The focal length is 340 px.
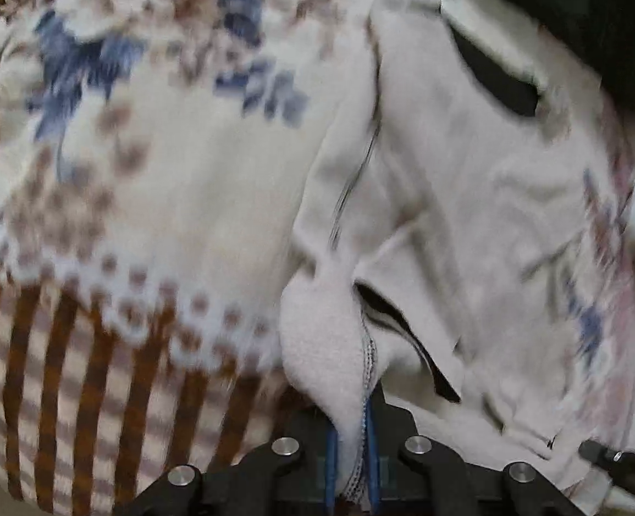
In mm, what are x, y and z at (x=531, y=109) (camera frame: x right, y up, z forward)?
(266, 199, 336)

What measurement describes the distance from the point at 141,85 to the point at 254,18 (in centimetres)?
11.3

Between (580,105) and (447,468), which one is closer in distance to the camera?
(447,468)

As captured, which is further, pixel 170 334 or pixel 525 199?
pixel 525 199

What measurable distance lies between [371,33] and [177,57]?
0.177 metres

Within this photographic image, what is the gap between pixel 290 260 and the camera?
0.637 feet

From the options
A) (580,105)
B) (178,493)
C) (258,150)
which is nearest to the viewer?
(178,493)

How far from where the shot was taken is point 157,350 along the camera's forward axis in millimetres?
163

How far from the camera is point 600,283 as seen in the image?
1.100ft

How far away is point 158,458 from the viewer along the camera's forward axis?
149mm

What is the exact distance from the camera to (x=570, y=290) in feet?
0.963

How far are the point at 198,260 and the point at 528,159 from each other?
32.0cm

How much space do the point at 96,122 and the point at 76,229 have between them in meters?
0.072

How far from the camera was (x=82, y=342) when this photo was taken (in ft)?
0.485

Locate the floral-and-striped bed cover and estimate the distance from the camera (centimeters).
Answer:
[97,193], 16.5 centimeters

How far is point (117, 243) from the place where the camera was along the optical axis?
164 mm

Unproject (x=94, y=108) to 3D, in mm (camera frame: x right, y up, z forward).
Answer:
(-148, 102, 171)

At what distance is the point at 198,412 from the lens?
16.3 centimetres

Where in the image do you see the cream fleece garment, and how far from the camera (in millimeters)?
(454, 204), 227 millimeters
